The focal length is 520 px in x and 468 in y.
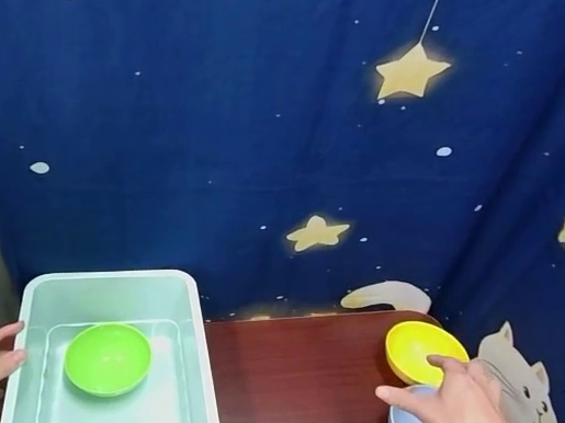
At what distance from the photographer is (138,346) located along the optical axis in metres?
0.654

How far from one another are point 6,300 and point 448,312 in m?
0.658

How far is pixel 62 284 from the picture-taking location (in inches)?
24.56

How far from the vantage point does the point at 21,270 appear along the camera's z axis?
1.954 feet

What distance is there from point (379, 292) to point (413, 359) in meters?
0.125

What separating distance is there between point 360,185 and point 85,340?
0.407m

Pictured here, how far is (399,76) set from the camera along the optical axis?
52.7 centimetres

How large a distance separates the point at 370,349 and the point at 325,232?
0.264 m

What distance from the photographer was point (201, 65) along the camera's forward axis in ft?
1.497

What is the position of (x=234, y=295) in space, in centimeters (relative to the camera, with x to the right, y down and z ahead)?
(-6.9, 13.3, 73.4)

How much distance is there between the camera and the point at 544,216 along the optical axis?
649 millimetres

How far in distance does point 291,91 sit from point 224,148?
0.091m

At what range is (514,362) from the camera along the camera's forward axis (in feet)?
2.295

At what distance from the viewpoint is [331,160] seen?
58.4 cm

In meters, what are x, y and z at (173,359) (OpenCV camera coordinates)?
(-0.150, 0.226, 0.696)

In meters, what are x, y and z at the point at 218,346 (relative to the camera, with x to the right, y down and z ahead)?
(-0.095, 0.222, 0.763)

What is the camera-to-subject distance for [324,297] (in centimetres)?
79.3
